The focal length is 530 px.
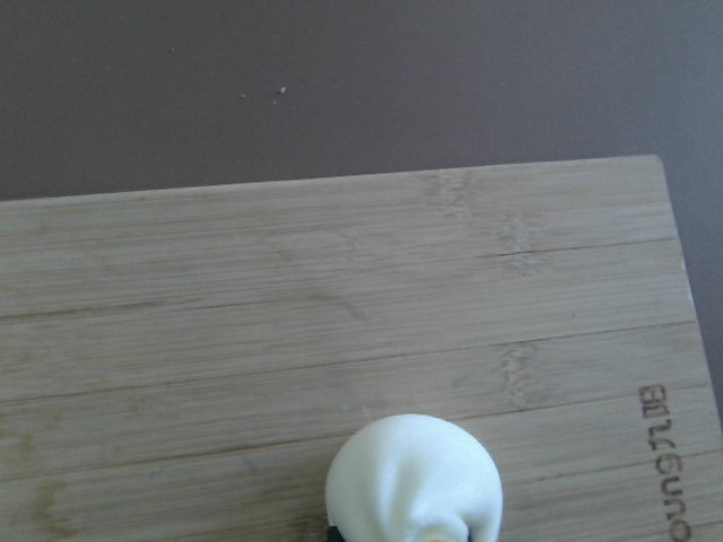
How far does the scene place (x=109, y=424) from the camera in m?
0.163

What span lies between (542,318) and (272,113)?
13.0cm

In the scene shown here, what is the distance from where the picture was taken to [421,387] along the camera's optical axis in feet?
0.587

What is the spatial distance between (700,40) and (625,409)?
0.596 ft

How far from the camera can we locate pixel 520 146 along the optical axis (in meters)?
0.221

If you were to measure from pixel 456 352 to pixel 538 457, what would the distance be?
45mm

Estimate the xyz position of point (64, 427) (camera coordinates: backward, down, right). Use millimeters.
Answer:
(-161, 47, -91)

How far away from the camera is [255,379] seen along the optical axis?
0.172 metres

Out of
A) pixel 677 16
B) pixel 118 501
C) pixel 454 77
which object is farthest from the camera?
pixel 677 16

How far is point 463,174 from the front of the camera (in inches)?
7.77

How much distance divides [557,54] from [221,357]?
0.192 meters

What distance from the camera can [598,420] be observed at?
0.185 meters

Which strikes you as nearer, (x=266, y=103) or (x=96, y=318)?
(x=96, y=318)

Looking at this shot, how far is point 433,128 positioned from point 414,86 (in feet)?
0.066

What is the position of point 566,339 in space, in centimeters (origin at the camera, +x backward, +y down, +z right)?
(-18.9, 2.4, 7.4)

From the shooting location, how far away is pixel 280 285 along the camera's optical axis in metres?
0.179

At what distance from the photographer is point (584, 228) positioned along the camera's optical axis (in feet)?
0.655

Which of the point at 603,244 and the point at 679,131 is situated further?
the point at 679,131

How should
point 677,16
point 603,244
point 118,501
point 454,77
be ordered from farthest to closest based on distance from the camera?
point 677,16, point 454,77, point 603,244, point 118,501

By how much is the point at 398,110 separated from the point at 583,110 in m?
0.083

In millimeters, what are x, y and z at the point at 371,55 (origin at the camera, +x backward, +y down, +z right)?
(-220, -91, 4)

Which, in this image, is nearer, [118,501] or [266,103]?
[118,501]

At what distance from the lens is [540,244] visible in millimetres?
196
